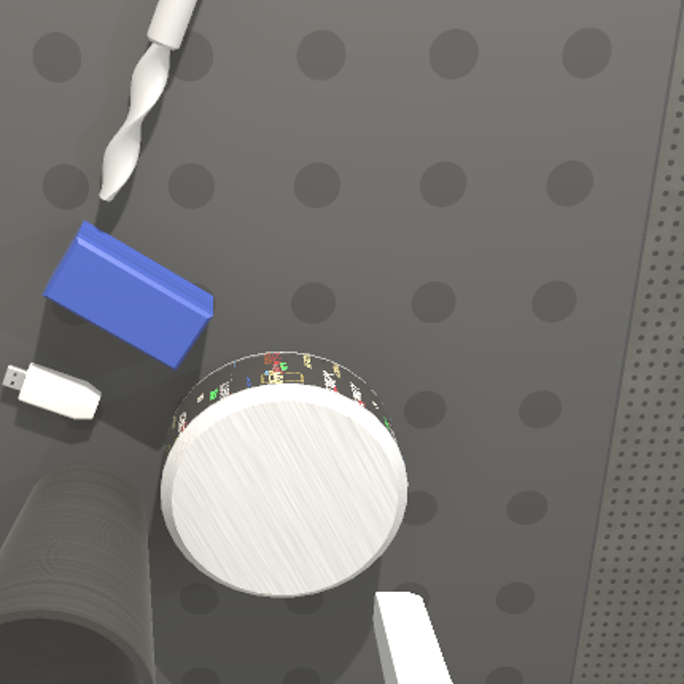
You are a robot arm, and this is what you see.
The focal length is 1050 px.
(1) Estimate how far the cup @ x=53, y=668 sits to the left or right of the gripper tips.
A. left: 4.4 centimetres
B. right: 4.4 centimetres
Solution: A
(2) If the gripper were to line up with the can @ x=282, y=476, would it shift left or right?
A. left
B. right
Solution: B
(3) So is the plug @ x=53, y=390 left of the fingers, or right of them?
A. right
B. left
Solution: B
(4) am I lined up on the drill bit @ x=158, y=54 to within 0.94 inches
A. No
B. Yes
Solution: A
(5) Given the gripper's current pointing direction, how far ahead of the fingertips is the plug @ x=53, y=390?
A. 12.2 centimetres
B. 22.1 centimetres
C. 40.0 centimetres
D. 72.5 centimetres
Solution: B
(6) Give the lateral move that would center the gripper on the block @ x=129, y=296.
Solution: Left: 1.6 centimetres.
